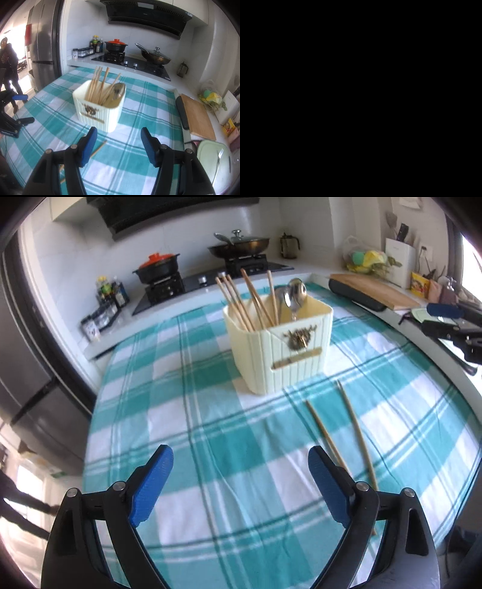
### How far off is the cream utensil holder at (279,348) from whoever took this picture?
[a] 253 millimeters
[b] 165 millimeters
a

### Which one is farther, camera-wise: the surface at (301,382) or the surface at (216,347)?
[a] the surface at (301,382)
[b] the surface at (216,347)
b

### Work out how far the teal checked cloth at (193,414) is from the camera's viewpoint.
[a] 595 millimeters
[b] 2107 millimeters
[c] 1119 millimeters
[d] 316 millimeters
d

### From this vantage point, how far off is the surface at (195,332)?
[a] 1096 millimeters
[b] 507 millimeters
b

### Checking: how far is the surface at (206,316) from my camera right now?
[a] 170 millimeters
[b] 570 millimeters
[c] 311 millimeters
b

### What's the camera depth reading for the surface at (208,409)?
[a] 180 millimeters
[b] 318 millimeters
b

